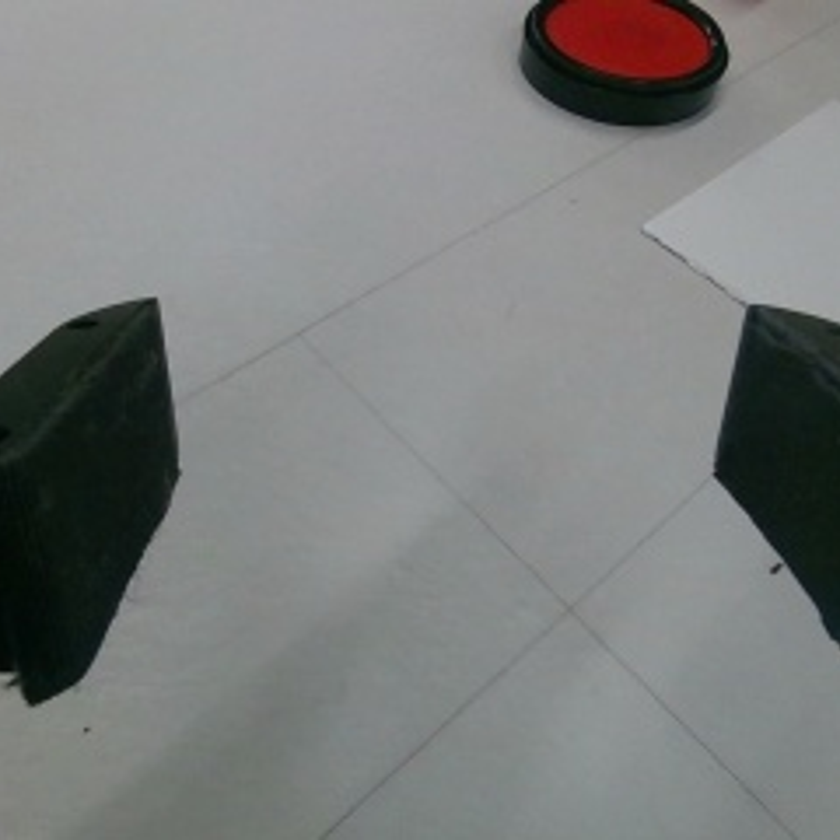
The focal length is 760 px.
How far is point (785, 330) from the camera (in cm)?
9.3
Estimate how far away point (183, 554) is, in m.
0.156
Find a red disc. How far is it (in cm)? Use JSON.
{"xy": [631, 40], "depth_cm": 25.3}
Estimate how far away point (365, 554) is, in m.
0.159
